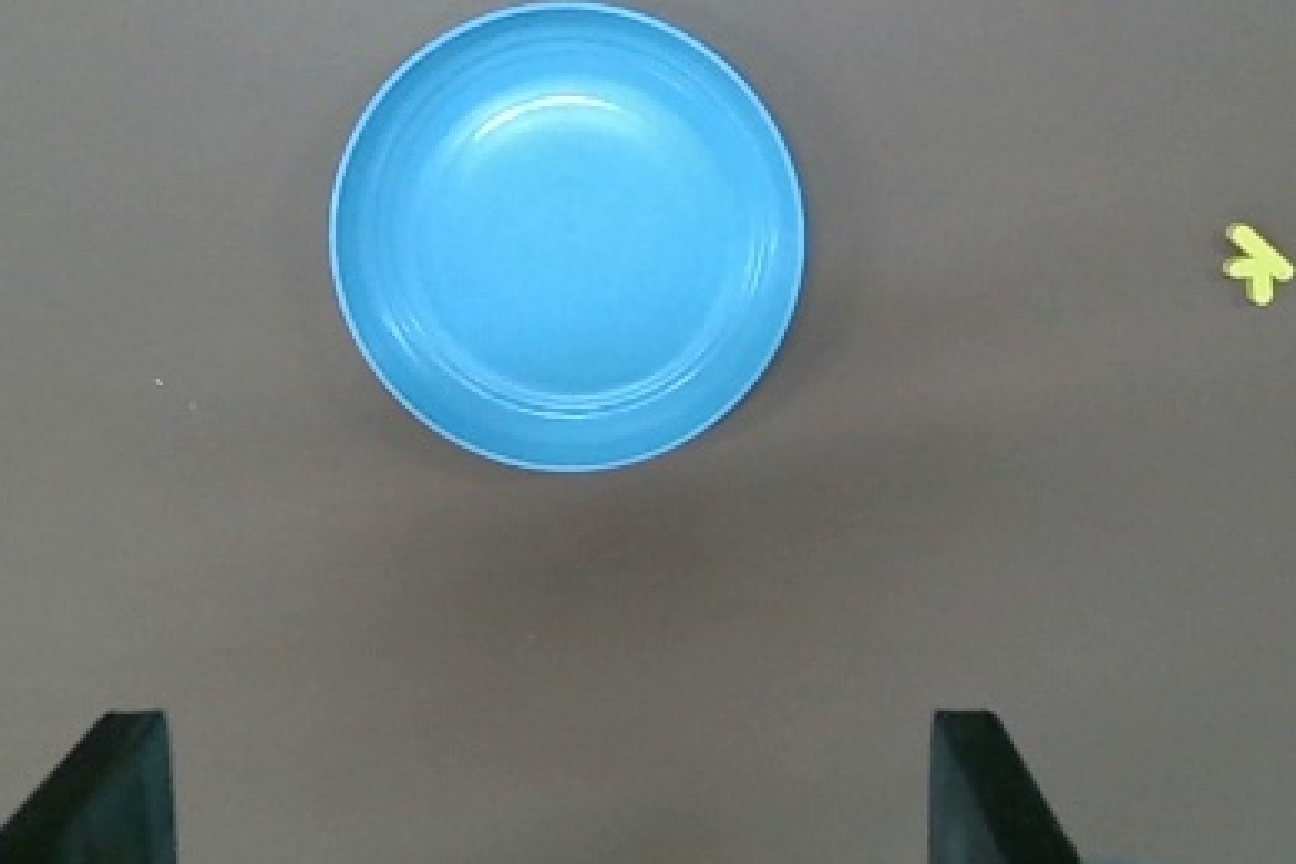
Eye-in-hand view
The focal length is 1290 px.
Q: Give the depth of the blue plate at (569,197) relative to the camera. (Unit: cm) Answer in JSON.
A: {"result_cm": 55.0}
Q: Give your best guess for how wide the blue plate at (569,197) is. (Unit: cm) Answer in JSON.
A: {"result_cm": 19.6}
